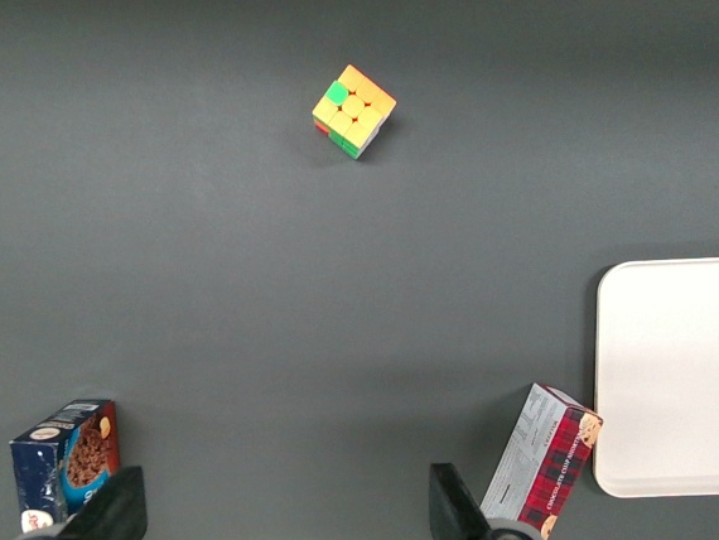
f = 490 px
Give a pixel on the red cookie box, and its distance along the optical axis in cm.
[541, 462], 46.6 cm
